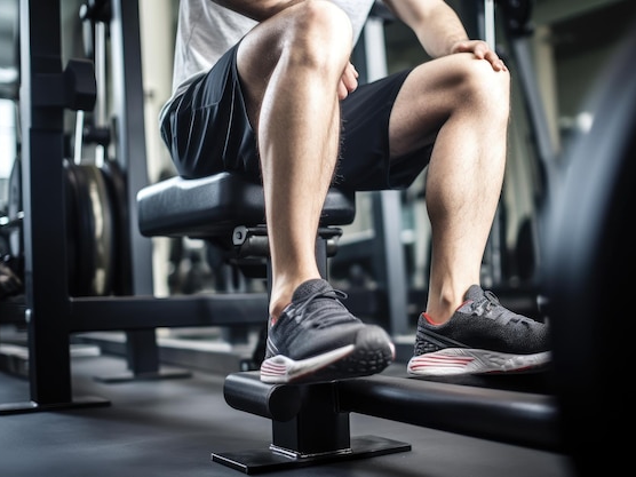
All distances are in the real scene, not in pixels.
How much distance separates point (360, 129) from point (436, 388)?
546mm

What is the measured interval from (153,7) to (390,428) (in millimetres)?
6115

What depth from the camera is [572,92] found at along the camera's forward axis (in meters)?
9.07

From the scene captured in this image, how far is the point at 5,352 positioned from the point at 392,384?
7.23 feet

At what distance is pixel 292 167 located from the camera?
113 cm

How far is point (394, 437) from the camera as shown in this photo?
1.51 m

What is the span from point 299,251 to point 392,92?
1.32 feet

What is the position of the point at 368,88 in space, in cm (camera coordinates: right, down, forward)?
(9, -26, 143)

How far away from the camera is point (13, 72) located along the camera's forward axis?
10.1 metres

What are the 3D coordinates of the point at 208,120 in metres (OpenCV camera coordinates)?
(-0.18, -0.19, 1.34)

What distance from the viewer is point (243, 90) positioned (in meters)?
1.27

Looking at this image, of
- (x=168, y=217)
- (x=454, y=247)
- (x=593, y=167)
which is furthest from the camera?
(x=168, y=217)

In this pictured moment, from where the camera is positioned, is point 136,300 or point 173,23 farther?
point 173,23

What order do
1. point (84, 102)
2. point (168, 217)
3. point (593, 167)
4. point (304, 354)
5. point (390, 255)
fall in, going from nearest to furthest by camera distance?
point (593, 167), point (304, 354), point (168, 217), point (84, 102), point (390, 255)

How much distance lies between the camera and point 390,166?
56.5 inches

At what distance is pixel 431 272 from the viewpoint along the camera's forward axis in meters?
1.26

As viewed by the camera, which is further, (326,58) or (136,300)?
(136,300)

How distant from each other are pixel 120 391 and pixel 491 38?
4.55 ft

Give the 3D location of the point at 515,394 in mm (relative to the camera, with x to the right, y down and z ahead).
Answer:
(221, 174, 916)

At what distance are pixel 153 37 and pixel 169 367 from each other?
4.37m

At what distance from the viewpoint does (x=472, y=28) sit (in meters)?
2.87

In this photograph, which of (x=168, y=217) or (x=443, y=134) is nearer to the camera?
(x=443, y=134)

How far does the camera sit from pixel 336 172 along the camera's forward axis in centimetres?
144
